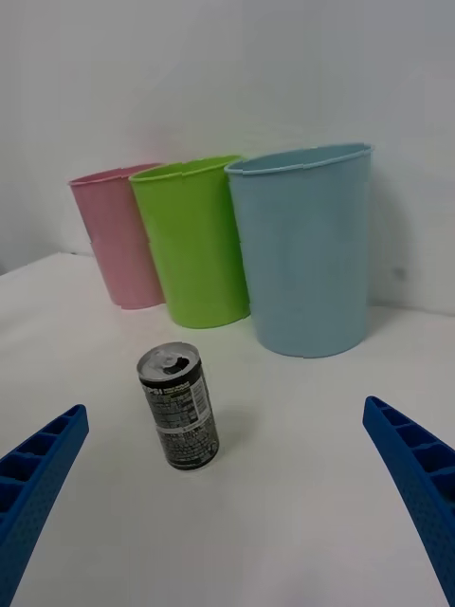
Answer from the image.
the surface at (300, 371) rearward offset from the surface at (281, 476):
5 inches.
the surface at (65, 75) depth estimate:
29 inches.
camera range to the surface at (402, 568):
9 inches.
